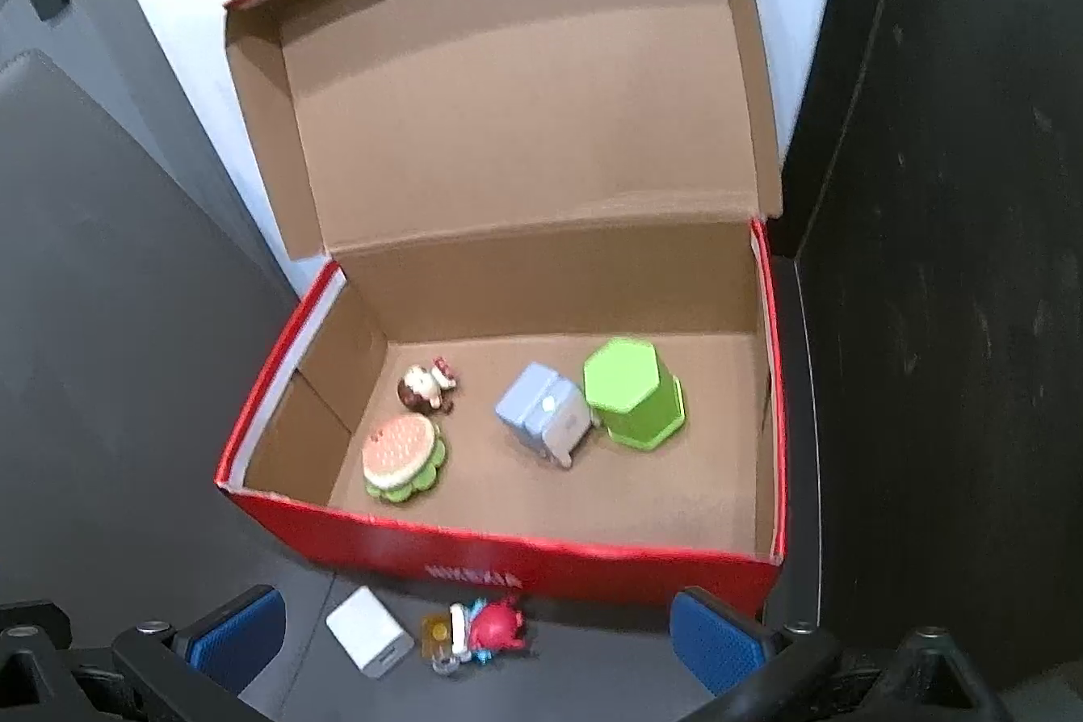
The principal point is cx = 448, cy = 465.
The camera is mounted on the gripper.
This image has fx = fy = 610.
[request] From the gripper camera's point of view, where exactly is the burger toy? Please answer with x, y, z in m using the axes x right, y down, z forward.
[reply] -0.051, 0.013, 0.406
